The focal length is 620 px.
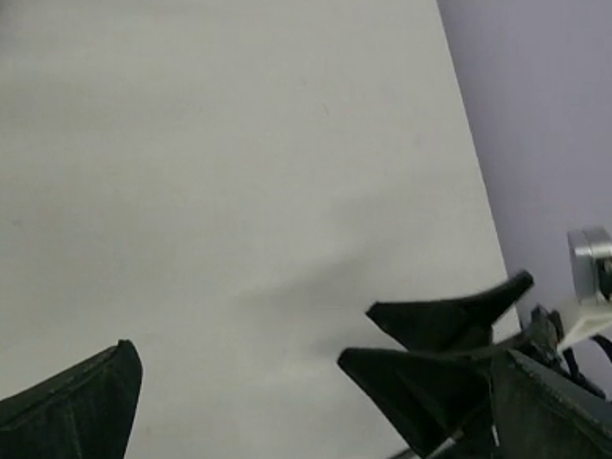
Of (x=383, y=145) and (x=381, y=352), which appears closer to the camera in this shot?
(x=381, y=352)

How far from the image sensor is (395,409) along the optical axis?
1.202ft

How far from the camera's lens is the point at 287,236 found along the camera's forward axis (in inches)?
23.62

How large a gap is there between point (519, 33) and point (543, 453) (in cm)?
82.5

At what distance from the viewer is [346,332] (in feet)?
2.033

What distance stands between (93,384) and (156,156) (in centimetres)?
42.7

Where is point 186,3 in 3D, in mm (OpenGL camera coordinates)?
(-109, 207, -592)

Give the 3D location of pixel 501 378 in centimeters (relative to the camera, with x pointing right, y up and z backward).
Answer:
(4.6, -3.5, -13.9)

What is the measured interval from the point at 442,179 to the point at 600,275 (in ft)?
1.430

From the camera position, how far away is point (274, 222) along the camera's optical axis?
594mm

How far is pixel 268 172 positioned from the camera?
0.605 metres

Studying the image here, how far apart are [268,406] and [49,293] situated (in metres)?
0.208

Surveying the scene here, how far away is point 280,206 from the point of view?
60.3 centimetres

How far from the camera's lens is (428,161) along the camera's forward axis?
77.5 centimetres

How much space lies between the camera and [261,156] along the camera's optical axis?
1.983 feet

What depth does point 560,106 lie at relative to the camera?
80.4cm

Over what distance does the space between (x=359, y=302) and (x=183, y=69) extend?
28.2 cm

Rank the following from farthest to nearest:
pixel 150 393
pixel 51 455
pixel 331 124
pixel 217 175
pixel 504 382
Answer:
pixel 331 124, pixel 217 175, pixel 150 393, pixel 504 382, pixel 51 455

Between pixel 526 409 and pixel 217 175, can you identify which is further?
pixel 217 175

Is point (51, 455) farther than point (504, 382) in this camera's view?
No

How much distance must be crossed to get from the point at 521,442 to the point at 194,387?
1.347ft

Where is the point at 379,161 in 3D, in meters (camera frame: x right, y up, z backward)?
(0.086, 0.078, -0.715)

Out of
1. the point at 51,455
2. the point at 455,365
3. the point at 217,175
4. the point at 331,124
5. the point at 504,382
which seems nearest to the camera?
the point at 51,455
